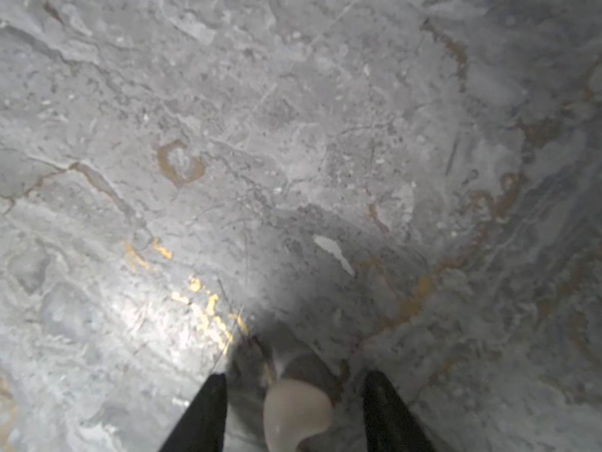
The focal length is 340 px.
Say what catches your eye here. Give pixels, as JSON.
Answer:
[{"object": "cream bud", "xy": [295, 421]}]

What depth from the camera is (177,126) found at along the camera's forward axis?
0.096 metres

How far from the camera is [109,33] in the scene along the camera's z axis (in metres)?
0.095

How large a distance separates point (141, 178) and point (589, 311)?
131 millimetres

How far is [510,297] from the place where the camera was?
0.315 feet

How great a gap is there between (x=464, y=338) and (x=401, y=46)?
7.8 centimetres

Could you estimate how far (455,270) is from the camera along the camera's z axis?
0.096 metres

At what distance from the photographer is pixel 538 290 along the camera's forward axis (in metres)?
0.095

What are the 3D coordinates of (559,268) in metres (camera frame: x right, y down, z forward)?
(0.071, 0.011, 0.094)

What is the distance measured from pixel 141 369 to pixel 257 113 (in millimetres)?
80

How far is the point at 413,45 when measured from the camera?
0.090 m

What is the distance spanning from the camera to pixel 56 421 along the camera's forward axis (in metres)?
0.109

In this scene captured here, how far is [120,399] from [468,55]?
5.43 inches

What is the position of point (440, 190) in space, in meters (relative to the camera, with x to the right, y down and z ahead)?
(0.039, -0.010, 0.094)

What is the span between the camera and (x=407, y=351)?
0.099 meters
